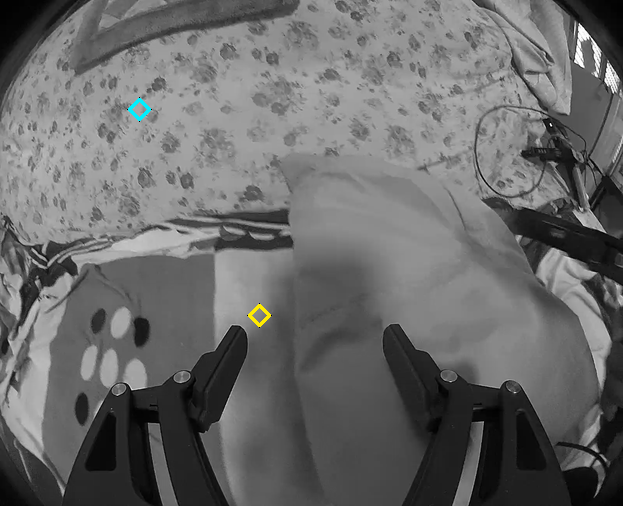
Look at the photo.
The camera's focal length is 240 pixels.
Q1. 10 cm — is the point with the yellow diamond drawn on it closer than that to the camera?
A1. no

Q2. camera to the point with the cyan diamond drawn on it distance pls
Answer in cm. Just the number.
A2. 21.7

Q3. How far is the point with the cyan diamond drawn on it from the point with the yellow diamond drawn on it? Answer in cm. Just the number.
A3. 33.4

